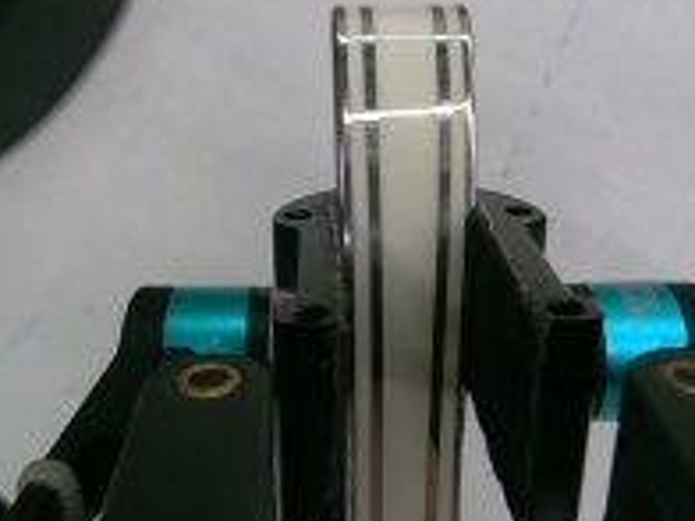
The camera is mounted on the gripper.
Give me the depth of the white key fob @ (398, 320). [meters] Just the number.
0.093
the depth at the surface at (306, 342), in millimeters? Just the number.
76
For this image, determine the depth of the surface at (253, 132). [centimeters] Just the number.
15.0
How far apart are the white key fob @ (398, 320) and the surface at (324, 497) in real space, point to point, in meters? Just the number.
0.023
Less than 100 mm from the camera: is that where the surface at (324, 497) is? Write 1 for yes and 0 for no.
1
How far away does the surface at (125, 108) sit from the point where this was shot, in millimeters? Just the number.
152
